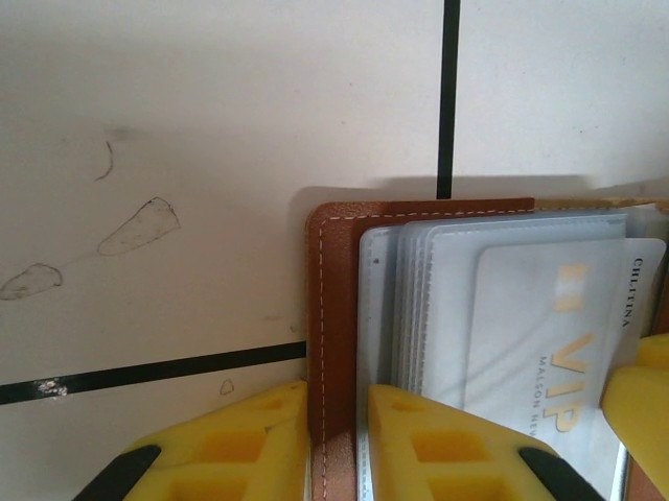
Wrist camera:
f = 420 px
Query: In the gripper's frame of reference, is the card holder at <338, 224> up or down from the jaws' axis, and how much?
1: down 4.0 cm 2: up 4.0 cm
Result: 2
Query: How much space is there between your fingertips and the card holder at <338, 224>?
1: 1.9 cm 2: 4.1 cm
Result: 2
